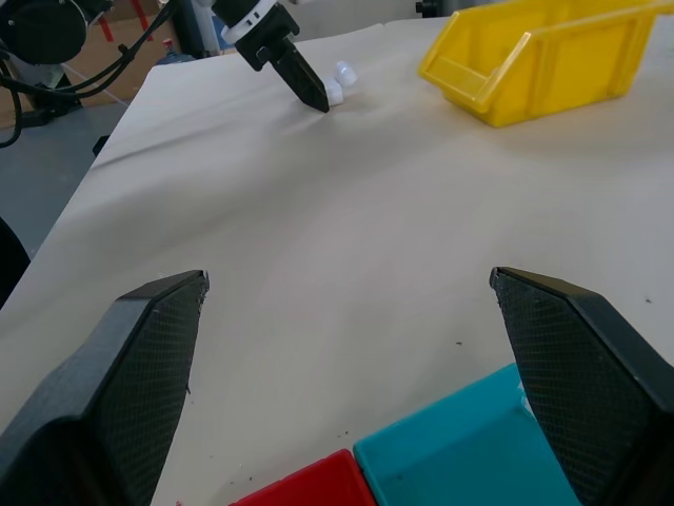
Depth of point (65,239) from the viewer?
33.0 centimetres
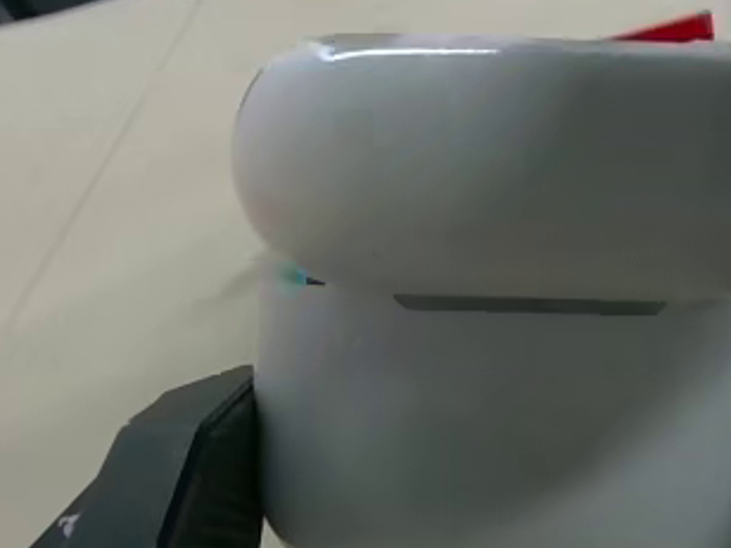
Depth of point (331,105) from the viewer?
7.0 centimetres
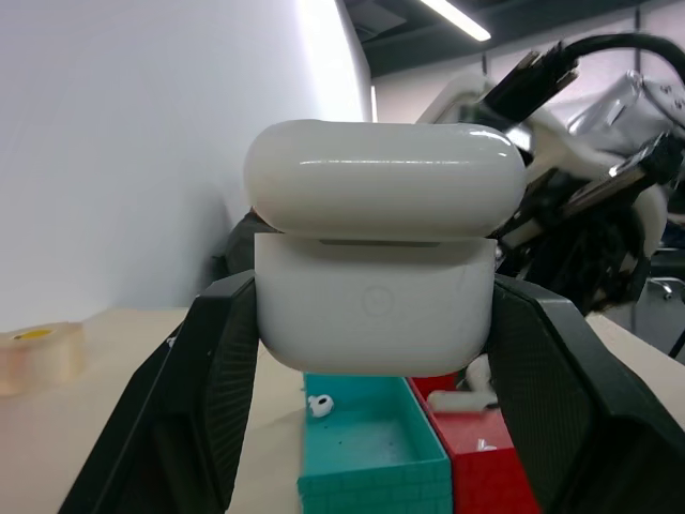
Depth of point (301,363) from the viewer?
9.1 centimetres
